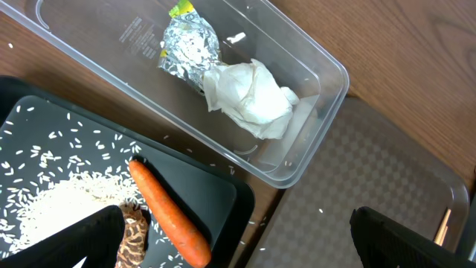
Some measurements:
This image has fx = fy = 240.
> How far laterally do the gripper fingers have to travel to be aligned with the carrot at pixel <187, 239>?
left: 5.4 centimetres
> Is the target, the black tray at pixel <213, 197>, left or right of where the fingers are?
left
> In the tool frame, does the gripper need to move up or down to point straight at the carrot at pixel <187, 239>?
down
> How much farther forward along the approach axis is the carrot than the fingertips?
10.7 centimetres
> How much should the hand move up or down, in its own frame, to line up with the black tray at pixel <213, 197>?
down: 12.3 centimetres
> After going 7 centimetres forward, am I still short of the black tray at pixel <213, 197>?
yep
